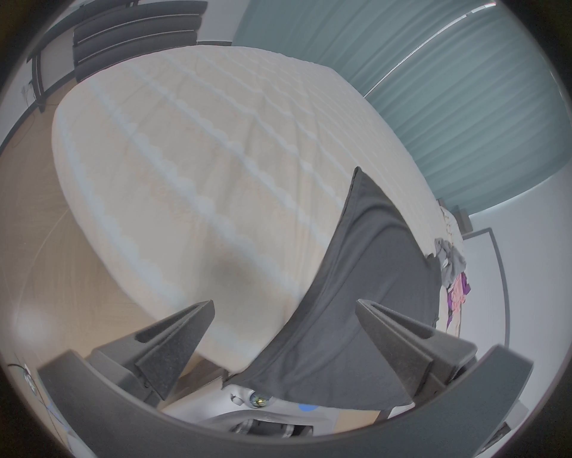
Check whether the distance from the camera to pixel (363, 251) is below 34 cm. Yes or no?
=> yes
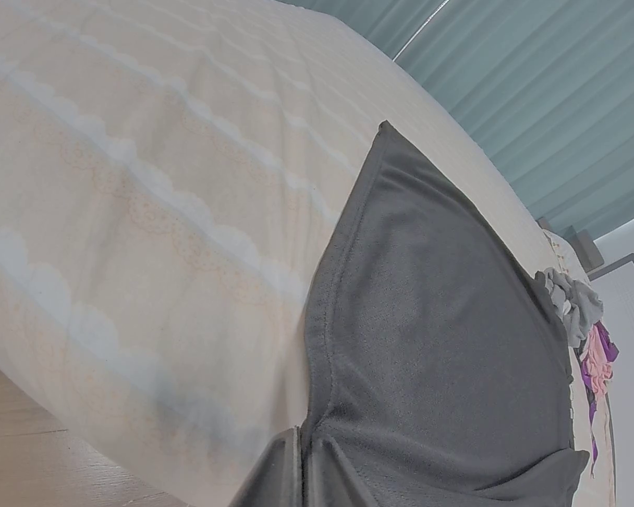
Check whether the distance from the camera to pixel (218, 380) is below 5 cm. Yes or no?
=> no
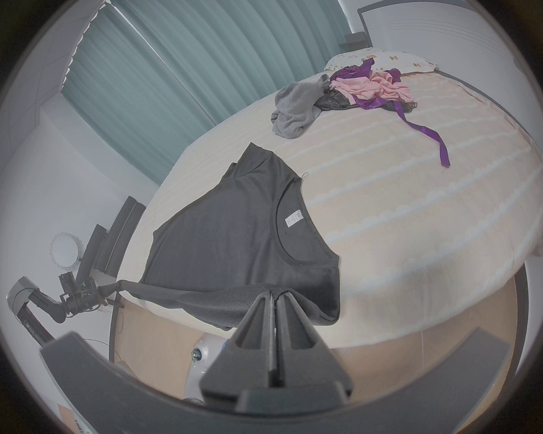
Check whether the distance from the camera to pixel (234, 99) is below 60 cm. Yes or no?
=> no
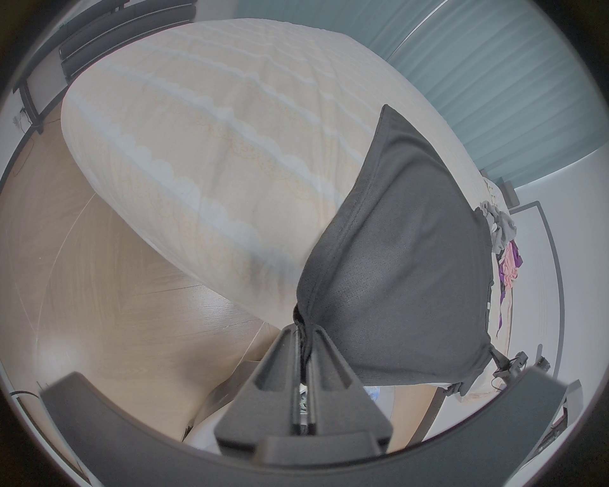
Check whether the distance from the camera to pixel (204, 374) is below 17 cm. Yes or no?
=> no
